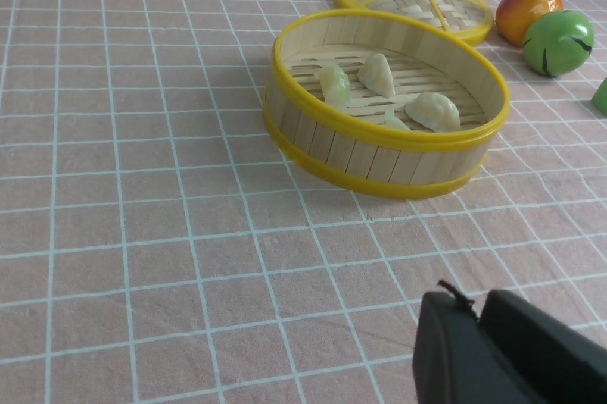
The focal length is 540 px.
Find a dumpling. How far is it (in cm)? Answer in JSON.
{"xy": [431, 110], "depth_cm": 49.0}
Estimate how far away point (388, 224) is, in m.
0.446
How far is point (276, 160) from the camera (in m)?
0.481
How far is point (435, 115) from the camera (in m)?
0.488
